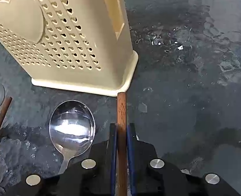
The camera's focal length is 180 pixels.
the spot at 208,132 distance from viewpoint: 14 cm
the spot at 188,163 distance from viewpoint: 13 cm
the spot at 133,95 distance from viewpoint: 17 cm
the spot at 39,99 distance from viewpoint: 20 cm
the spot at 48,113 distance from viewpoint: 19 cm
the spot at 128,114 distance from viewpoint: 16 cm
